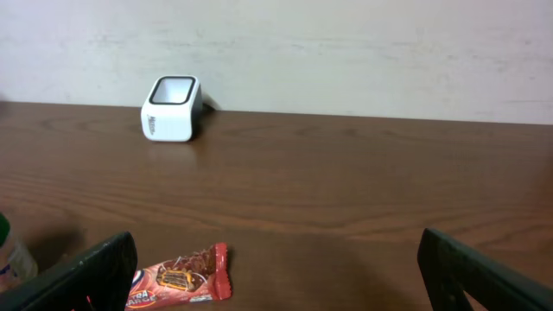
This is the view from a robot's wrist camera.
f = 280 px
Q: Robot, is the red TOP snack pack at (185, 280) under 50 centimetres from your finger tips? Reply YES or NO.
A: YES
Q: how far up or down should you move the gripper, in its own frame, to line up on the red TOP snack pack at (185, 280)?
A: down: 13.1 centimetres
